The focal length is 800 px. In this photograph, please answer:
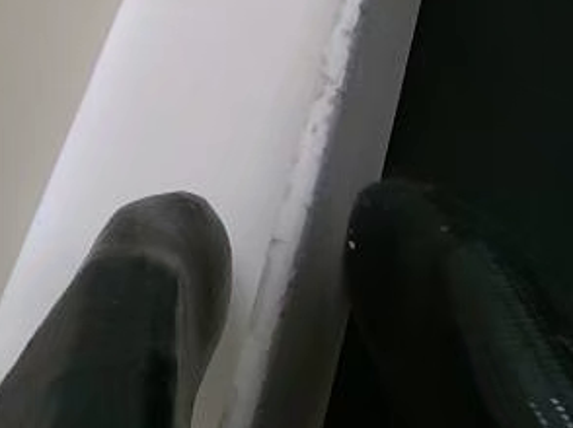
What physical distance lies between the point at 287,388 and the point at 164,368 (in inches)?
1.06

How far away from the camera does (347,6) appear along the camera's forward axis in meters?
0.099

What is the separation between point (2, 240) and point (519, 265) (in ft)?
0.330

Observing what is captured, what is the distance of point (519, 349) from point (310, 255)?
0.098ft

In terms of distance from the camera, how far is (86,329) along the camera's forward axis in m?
0.067

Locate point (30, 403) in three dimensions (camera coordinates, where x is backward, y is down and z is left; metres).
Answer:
(-0.063, 0.015, 0.021)

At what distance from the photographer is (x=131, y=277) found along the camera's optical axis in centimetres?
7.2

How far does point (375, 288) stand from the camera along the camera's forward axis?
0.280ft

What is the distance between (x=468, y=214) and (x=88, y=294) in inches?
1.49

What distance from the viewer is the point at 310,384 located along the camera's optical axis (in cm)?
9.4

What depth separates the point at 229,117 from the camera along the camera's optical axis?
146mm

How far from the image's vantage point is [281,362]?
87 mm

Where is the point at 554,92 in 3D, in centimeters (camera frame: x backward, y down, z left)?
(-12.7, -1.9, -4.2)

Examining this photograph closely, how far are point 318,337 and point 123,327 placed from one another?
0.111 feet

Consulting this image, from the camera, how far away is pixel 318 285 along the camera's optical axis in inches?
3.67

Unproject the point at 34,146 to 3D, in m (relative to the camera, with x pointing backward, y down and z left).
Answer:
(-0.149, -0.013, 0.049)

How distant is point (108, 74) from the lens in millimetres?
165
